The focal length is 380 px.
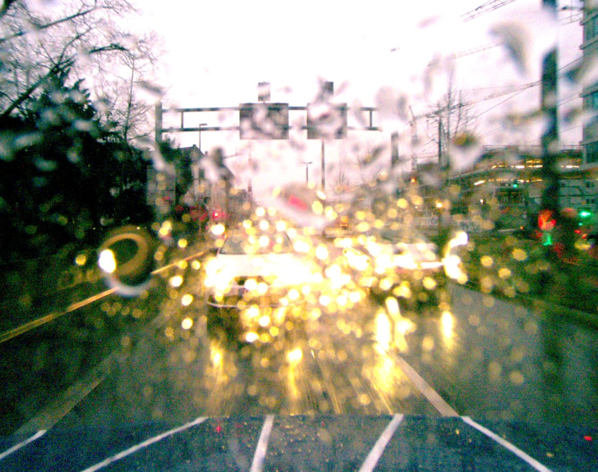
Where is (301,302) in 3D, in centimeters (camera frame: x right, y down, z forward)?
(2, 114, 662)

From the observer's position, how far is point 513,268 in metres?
12.5

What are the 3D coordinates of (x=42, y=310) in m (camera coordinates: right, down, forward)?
(-4.92, 1.43, 6.98)

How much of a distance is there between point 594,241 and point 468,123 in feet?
53.2

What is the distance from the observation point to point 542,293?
319 inches

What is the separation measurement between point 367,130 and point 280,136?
161 inches

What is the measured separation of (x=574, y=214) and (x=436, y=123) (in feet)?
185

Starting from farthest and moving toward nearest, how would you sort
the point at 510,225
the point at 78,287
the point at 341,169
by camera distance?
the point at 510,225
the point at 341,169
the point at 78,287

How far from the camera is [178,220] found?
2595cm

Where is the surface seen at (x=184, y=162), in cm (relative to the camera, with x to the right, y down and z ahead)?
(-784, -501, 2518)

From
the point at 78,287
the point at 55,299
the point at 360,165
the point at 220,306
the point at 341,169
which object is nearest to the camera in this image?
the point at 220,306

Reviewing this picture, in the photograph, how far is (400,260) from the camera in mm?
8728

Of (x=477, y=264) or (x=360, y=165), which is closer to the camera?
(x=477, y=264)

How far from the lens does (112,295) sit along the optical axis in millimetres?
8520

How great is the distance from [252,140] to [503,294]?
1294cm

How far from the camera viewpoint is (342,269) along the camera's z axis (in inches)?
465

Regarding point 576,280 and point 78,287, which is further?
point 576,280

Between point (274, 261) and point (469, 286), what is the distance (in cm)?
502

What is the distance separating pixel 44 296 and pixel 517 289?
9.88 m

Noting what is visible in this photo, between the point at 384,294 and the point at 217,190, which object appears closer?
the point at 384,294

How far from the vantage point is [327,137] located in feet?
59.4

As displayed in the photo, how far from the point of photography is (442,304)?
8.26 metres

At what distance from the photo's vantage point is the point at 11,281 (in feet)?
21.1
